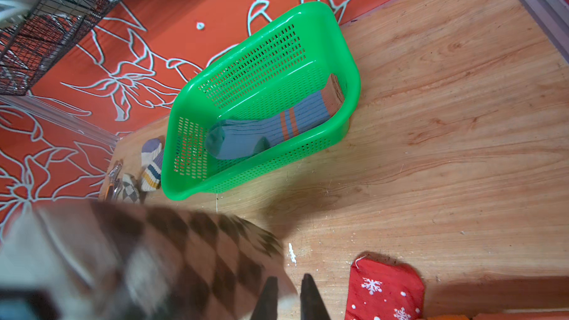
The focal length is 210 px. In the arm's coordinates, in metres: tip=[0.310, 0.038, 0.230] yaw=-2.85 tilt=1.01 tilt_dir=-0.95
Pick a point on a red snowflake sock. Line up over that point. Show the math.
Red snowflake sock: at (385, 297)
Going straight down, the gripper lands at: (369, 284)
Offset right in the image ≈ 0.016 m
Offset up in the image ≈ -0.012 m
Image right, in the arm's axes = (cos(yaw), sin(yaw)) = (cos(-2.85), sin(-2.85)) = (-0.958, -0.287)
Image up, in the arm's axes = (-sin(yaw), cos(yaw)) = (0.287, -0.958)
Move = offset right * image right + offset up * image up = 0.016 * (-0.958, -0.287) + (-0.012) * (0.287, -0.958) = (-0.019, 0.007) m
New position = tip + move = (0.310, 0.038) + (-0.019, 0.007) = (0.291, 0.045) m
Length of the move = sqrt((-0.019)^2 + 0.007^2) = 0.02025 m
Already lined up (within 0.02 m)? 0.02025 >= 0.02, so no
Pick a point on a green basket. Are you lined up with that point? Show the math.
Green basket: at (282, 64)
Going straight down, the gripper lands at: (369, 284)
Offset right in the image ≈ -0.111 m
Offset up in the image ≈ 0.391 m
Image right, in the arm's axes = (cos(yaw), sin(yaw)) = (cos(-2.85), sin(-2.85)) = (-0.958, -0.287)
Image up, in the arm's axes = (-sin(yaw), cos(yaw)) = (0.287, -0.958)
Move = offset right * image right + offset up * image up = -0.111 * (-0.958, -0.287) + 0.391 * (0.287, -0.958) = (0.219, -0.343) m
New position = tip + move = (0.310, 0.038) + (0.219, -0.343) = (0.529, -0.305) m
Length of the move = sqrt(0.219^2 + (-0.343)^2) = 0.407 m
Lined up (within 0.02 m)? 0.407 >= 0.02, so no
